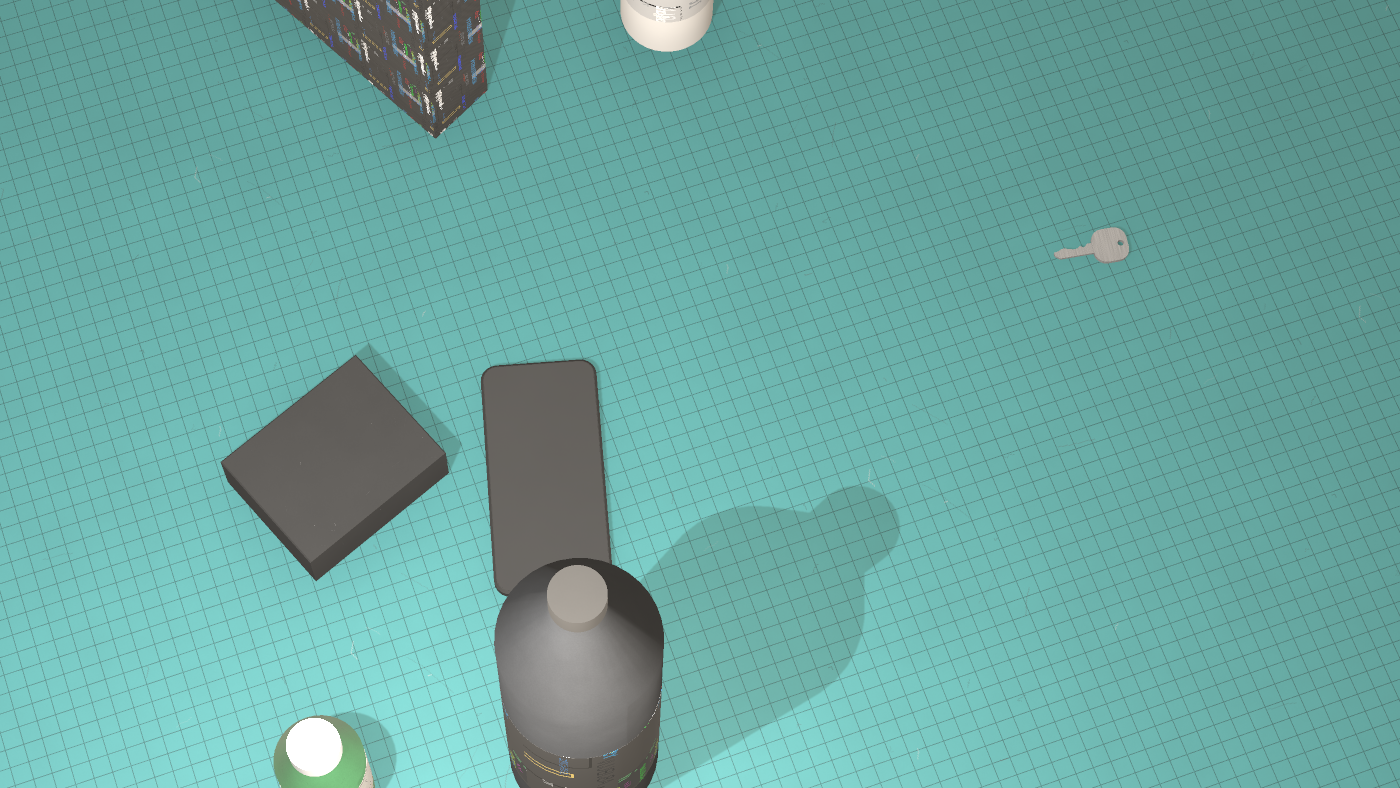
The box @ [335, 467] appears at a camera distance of 1.77 metres.
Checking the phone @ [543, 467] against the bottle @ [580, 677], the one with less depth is the bottle.
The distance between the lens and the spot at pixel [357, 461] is 1.77 metres.
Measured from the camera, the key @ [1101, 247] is 1.87 metres away.
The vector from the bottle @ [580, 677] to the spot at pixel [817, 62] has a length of 0.57 metres.
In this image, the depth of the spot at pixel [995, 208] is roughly 1.88 metres.
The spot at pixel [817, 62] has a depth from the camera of 1.91 metres.
